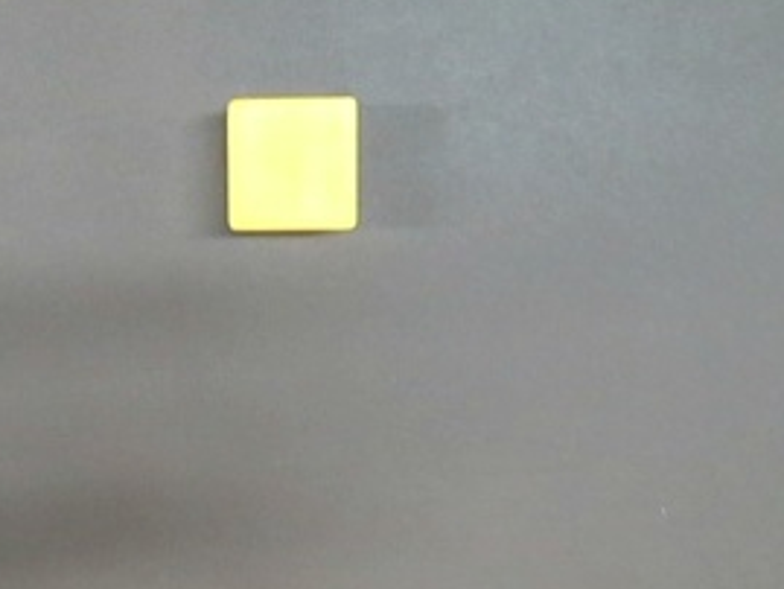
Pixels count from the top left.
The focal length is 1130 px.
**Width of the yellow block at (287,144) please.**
About 4.9cm across.

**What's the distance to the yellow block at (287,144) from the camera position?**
The depth is 43.2cm.

